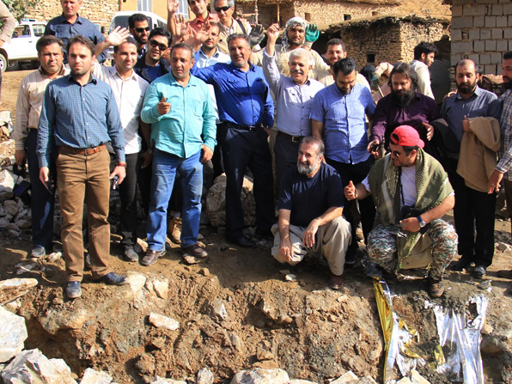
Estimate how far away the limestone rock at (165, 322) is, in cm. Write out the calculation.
Opposite edges: (148, 316), (179, 327)
Real span ≈ 27.4 cm
Span in the image = √((179 - 148)² + (327 - 316)²) = 33 px
Focal length ≈ 560 px
Distance = focal length · real span / span in the image = 560 · 27.4 / 33 = 465.0 cm
